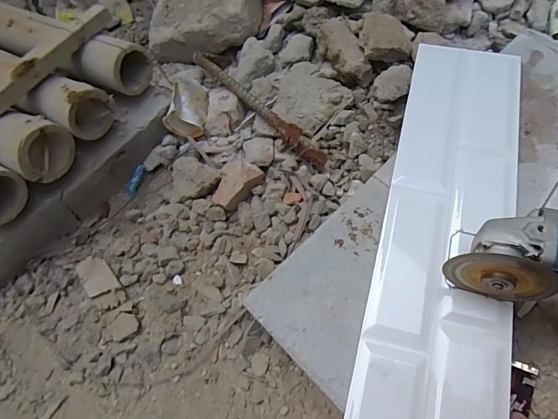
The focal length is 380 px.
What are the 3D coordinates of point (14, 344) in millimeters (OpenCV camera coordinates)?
(-342, 175, 527)

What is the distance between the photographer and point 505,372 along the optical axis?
0.35 metres

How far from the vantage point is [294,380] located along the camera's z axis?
1.483 ft

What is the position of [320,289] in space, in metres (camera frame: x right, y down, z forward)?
(0.048, 0.090, 0.419)

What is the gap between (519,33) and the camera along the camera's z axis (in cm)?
57.2

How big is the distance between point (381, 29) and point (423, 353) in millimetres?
466

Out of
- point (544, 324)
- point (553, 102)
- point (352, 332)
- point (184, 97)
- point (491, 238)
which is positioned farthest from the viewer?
point (184, 97)

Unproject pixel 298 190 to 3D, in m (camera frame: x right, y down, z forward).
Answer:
(0.030, -0.027, 0.550)

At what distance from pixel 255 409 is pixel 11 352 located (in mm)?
330

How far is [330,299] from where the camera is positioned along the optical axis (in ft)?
1.36

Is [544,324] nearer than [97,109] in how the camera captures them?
Yes

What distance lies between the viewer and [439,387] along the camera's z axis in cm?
35.5

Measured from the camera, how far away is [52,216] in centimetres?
57.5

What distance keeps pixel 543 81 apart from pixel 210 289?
555 millimetres

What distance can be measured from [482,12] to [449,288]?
0.47 m

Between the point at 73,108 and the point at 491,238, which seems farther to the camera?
the point at 73,108

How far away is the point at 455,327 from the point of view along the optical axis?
1.238ft

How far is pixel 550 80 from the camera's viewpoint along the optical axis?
1.685 feet

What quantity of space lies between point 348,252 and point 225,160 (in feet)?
0.92

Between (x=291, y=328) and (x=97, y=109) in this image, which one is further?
(x=97, y=109)

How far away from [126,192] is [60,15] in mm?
480

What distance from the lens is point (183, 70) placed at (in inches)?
28.03

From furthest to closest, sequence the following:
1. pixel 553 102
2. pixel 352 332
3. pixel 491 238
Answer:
pixel 553 102 > pixel 352 332 > pixel 491 238
